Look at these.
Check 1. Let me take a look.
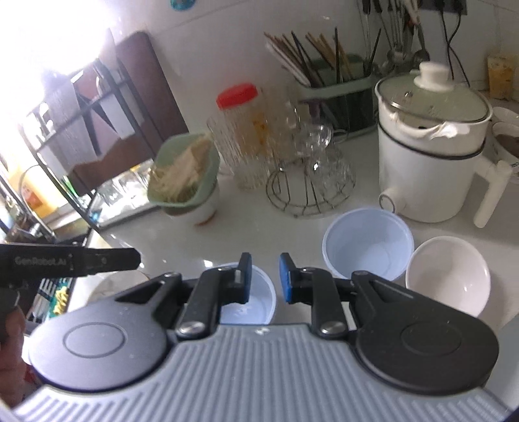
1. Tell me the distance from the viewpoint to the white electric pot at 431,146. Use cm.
22.6
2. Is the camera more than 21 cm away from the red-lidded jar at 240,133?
yes
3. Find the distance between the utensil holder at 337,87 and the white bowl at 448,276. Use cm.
39.7
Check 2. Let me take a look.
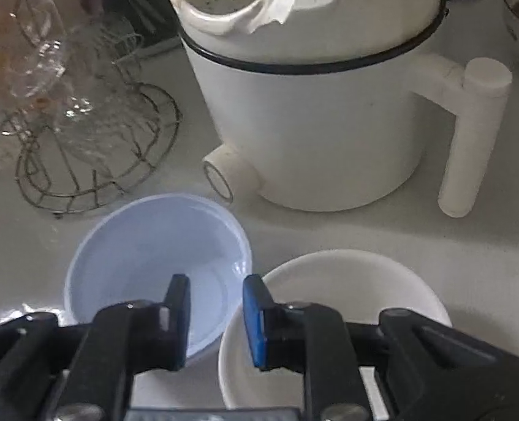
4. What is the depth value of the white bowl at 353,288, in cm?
25.7
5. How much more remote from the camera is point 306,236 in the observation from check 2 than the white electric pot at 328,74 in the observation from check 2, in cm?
10.1
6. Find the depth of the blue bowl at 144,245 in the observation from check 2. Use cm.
30.8
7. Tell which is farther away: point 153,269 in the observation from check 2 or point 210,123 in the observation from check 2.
point 210,123 in the observation from check 2
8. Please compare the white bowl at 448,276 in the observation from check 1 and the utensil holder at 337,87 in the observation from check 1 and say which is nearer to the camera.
white bowl
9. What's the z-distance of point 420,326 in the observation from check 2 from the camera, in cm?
8.7
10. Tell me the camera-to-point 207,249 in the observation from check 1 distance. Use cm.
41.3
